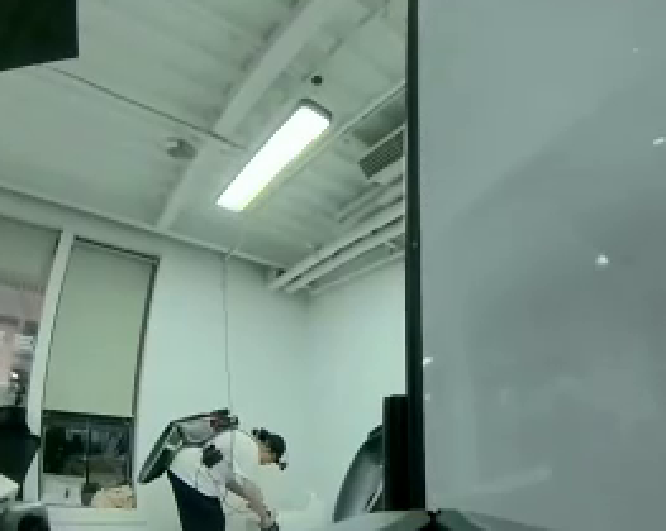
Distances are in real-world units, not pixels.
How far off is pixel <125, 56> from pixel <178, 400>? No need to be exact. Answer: It's about 2.7 m.
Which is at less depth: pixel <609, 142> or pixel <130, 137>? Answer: It's pixel <609, 142>.
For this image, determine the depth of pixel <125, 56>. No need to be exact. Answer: 2.0 m or so.
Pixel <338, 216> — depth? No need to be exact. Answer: Around 3.3 m.
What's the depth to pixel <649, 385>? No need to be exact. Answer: Pixel <649, 385> sits about 0.1 m away.
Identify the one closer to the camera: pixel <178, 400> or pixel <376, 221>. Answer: Pretty sure it's pixel <376, 221>.
